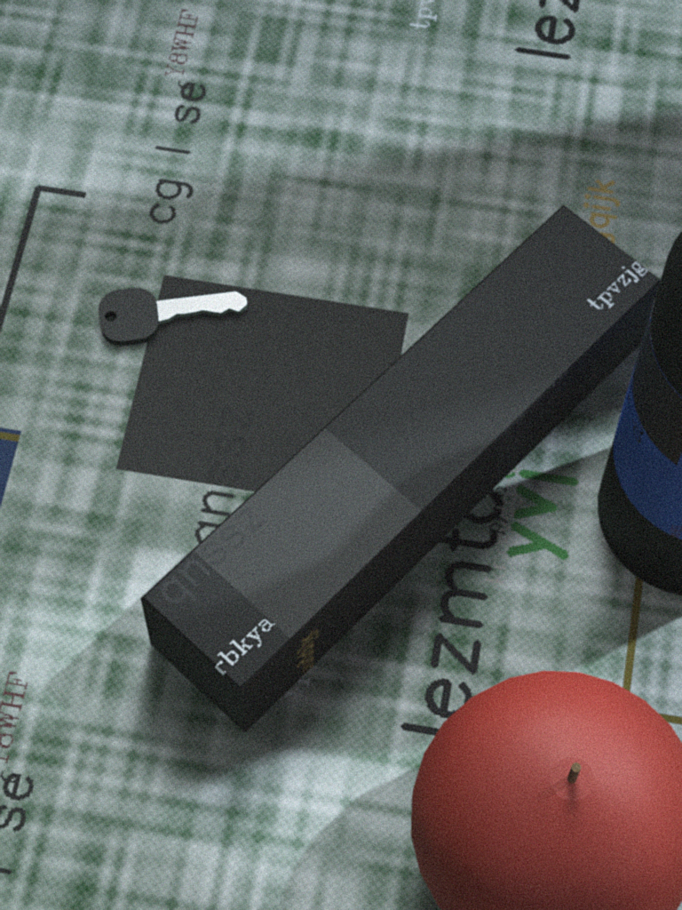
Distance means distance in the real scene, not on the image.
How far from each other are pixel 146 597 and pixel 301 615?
4.6 cm

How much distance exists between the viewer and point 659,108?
28.06 inches

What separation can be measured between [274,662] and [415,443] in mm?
80

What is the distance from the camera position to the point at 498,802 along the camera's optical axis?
0.529 meters

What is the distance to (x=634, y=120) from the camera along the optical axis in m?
0.710

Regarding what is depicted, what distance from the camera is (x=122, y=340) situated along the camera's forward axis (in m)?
0.666

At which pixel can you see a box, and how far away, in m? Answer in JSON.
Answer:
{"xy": [399, 467], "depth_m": 0.606}

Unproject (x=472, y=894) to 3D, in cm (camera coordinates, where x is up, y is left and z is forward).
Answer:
(-11.7, -3.5, 53.4)

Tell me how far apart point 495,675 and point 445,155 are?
19.2 centimetres

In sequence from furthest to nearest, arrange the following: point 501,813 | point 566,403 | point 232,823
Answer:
point 566,403 > point 232,823 > point 501,813

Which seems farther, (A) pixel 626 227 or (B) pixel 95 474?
(A) pixel 626 227

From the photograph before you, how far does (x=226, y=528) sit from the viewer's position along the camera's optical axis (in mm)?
597

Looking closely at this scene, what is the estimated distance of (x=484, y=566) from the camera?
63.6 cm

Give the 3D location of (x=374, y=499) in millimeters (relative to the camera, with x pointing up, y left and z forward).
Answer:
(-13, -10, 601)

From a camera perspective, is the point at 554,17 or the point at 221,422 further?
the point at 554,17

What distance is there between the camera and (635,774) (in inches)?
20.92

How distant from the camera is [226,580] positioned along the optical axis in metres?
0.590

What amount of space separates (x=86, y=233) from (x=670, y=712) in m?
0.254
